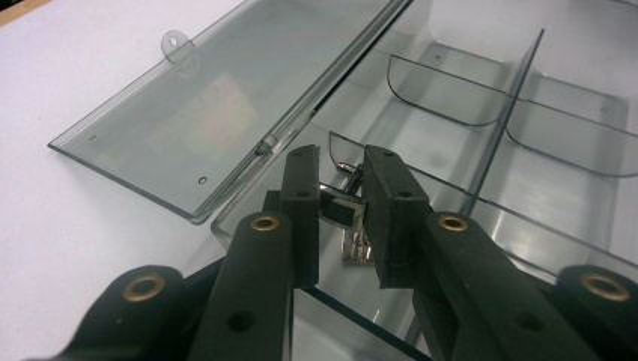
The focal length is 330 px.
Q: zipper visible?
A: No.
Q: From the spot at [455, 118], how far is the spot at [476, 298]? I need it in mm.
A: Approximately 132 millimetres.
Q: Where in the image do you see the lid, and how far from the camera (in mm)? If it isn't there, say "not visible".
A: [218, 112], 178 millimetres
